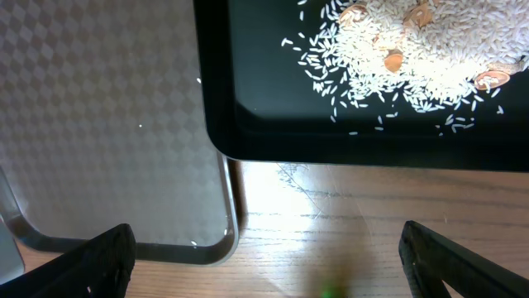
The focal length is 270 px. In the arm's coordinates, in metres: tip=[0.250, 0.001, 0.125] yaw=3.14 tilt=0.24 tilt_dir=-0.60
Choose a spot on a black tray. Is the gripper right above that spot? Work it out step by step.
Black tray: pixel (269, 123)
Spot straight below the gripper: (294, 148)
Gap right in the image ~ -0.023 m
Gap up in the image ~ 0.015 m
Image right, in the arm's axes = (cos(yaw), sin(yaw)) = (cos(3.14), sin(3.14)) = (-1.000, 0.002)
Image up, in the arm's axes = (-sin(yaw), cos(yaw)) = (-0.002, -1.000)
Move = gap right * image right + gap up * image up = -0.023 * (-1.000, 0.002) + 0.015 * (-0.002, -1.000) = (0.023, -0.015) m
New position = tip + move = (0.250, 0.001) + (0.023, -0.015) = (0.273, -0.014) m
Distance to move = sqrt(0.023**2 + (-0.015)**2) = 0.027 m
Lined up (within 0.02 m)? 0.027 >= 0.02, so no
